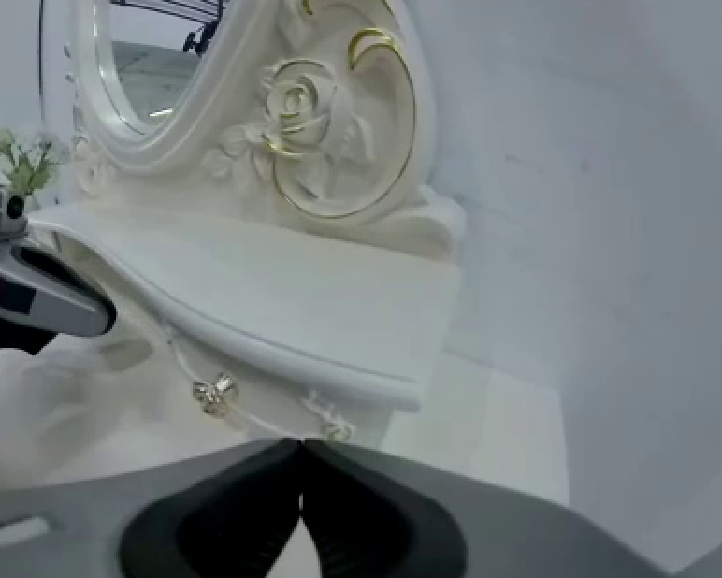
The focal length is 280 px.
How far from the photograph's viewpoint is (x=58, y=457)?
0.330ft

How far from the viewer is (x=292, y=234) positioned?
230 mm

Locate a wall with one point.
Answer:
(638,159)

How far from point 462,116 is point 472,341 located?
0.571ft

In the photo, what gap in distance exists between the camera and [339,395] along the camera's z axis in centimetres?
9.9

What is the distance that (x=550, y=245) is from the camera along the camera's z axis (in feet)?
0.62

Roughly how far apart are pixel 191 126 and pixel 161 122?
0.06 m

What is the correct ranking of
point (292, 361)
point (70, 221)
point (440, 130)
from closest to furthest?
point (292, 361), point (440, 130), point (70, 221)

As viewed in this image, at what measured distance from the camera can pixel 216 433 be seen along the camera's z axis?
0.15m

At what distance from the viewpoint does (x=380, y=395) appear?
94 millimetres

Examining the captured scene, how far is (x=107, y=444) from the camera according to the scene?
0.404 ft

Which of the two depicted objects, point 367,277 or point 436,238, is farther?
point 436,238

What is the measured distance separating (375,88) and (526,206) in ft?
0.42

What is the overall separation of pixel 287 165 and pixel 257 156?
3.8 cm

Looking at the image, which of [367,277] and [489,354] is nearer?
[367,277]

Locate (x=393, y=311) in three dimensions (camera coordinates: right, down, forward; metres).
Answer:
(0.016, 0.011, 0.137)

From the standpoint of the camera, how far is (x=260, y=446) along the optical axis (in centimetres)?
9.3

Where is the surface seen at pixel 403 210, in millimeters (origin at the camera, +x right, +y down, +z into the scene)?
(30, -54, 194)
